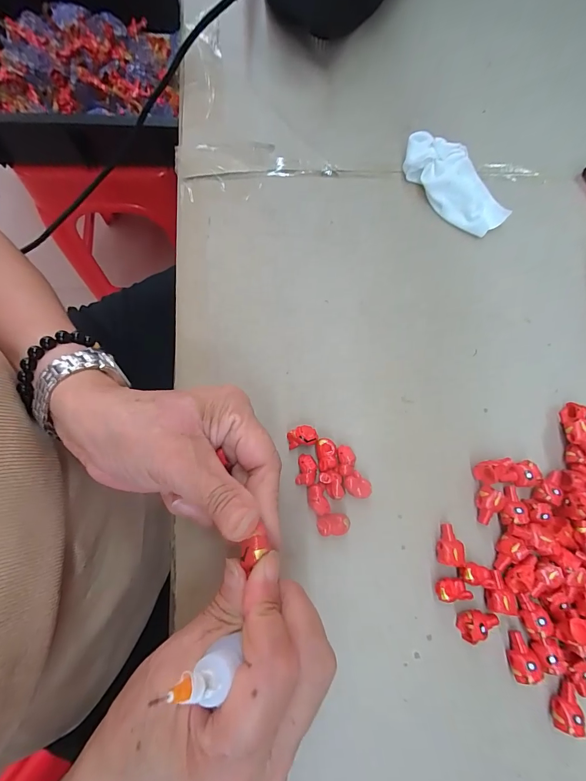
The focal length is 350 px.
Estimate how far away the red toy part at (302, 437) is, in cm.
24.2
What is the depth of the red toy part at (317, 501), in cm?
23.5
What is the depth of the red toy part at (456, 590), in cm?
22.6
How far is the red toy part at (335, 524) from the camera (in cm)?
23.2
